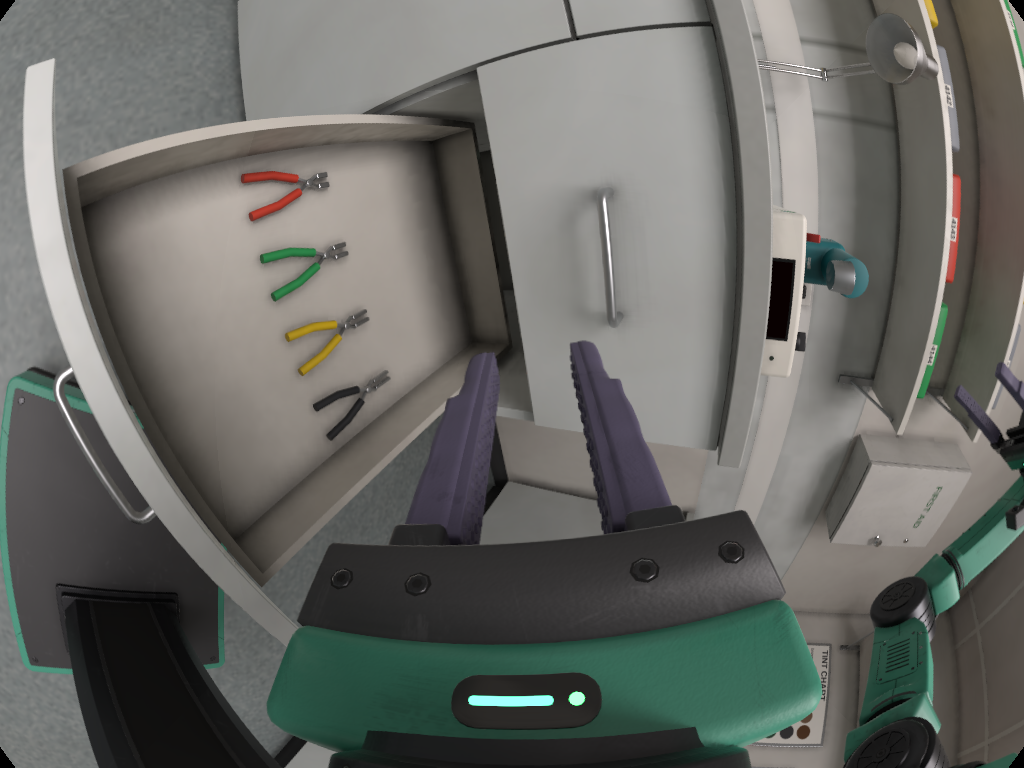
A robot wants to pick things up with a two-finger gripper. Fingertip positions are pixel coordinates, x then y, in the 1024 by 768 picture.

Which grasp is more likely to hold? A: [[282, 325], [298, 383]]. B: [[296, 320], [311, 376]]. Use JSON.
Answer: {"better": "B", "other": "slips"}

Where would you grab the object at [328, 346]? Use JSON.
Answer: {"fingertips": [[316, 307], [336, 357]]}

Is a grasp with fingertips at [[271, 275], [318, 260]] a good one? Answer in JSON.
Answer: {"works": false, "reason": "slips"}

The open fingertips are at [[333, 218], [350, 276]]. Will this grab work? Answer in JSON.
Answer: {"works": false, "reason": "off_balance"}

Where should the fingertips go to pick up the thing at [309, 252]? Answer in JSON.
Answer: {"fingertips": [[302, 239], [315, 286]]}

